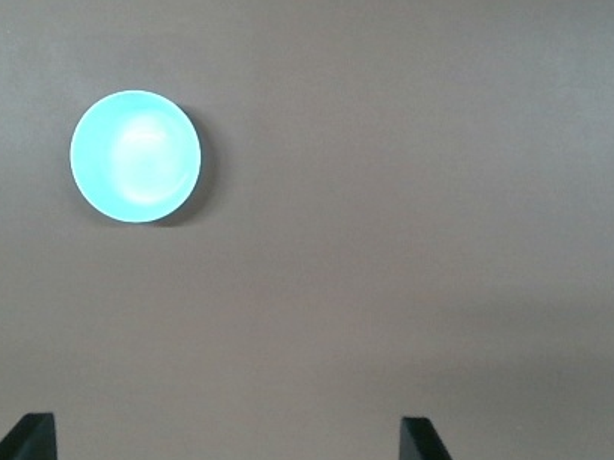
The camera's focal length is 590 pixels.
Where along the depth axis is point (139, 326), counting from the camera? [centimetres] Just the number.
57.6
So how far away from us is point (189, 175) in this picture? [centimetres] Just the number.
54.4
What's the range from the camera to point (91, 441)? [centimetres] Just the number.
58.4
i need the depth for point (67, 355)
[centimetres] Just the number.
57.6
